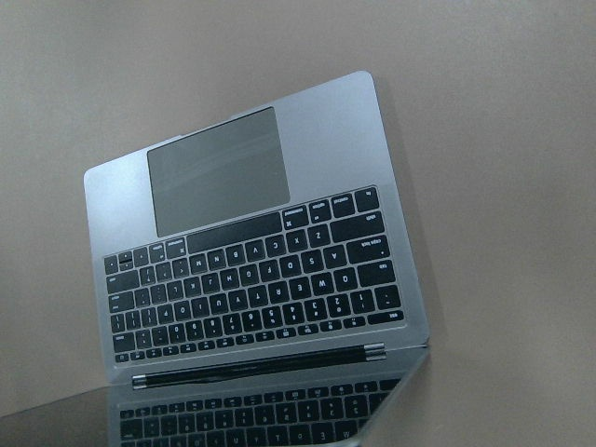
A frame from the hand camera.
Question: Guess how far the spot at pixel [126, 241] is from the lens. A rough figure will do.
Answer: 41 cm

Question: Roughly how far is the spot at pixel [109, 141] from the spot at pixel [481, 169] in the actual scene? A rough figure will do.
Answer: 35 cm

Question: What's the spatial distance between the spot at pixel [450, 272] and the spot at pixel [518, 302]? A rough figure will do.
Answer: 5 cm

